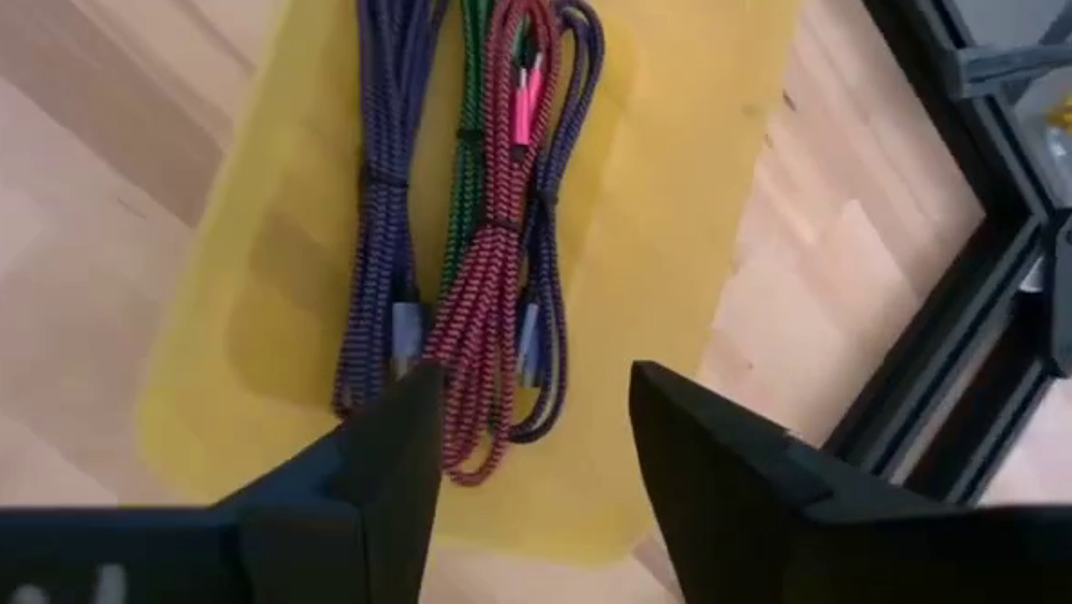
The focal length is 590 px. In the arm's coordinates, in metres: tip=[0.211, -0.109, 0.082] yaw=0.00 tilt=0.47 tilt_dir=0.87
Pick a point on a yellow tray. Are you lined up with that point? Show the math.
Yellow tray: at (693, 170)
Going straight down, the gripper lands at: (453, 343)
Offset right in the picture ≈ 0.107 m
Offset up in the picture ≈ 0.062 m
Picture right, in the arm's axes = (cos(yaw), sin(yaw)) = (cos(0.00), sin(0.00)) = (1.000, 0.000)
Picture up, in the arm's axes = (-sin(yaw), cos(yaw)) = (0.000, 1.000)
Move = offset right × picture right + offset up × picture up = 0.107 × (1.000, 0.000) + 0.062 × (0.000, 1.000) = (0.107, 0.062) m
New position = tip + move = (0.211, -0.109) + (0.107, 0.062) = (0.318, -0.047) m
Length of the move = √(0.107² + 0.062²) = 0.124 m
Lined up (within 0.02 m)? 0.124 ≥ 0.02, so no
